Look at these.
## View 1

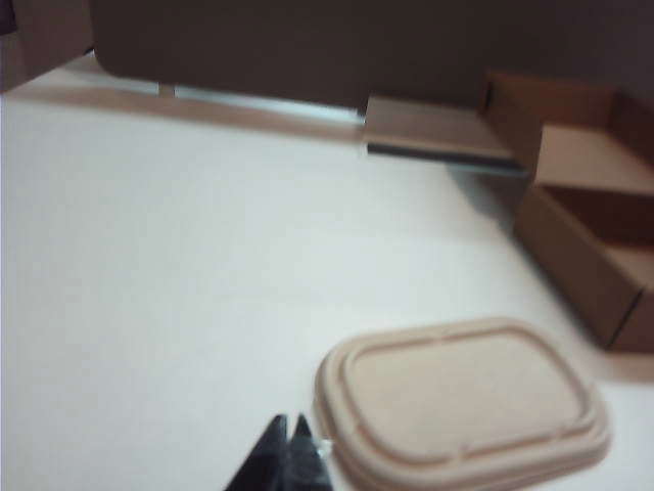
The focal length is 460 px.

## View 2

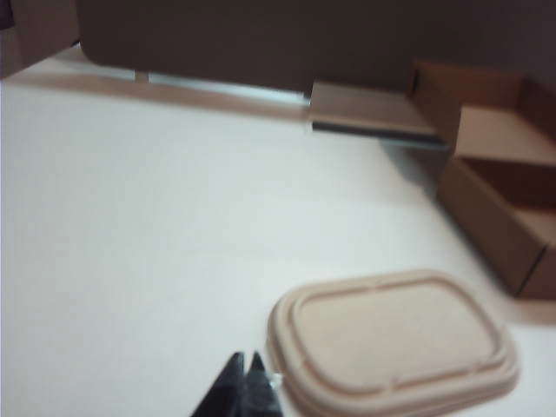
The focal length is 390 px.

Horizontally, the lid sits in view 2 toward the right.
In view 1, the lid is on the right.
